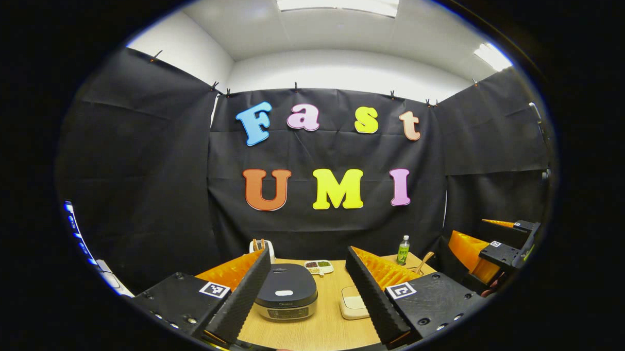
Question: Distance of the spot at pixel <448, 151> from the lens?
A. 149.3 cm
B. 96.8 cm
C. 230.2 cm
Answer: B. 96.8 cm

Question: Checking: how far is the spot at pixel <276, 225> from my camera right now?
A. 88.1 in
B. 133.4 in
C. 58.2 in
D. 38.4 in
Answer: D. 38.4 in

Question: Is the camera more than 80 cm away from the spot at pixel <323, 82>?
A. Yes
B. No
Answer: A. Yes

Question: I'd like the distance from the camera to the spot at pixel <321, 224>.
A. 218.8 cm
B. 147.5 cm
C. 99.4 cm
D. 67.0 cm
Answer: C. 99.4 cm

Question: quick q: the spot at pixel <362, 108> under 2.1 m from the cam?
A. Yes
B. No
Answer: A. Yes

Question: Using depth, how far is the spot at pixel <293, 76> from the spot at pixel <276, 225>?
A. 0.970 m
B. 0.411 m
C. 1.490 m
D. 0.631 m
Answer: C. 1.490 m

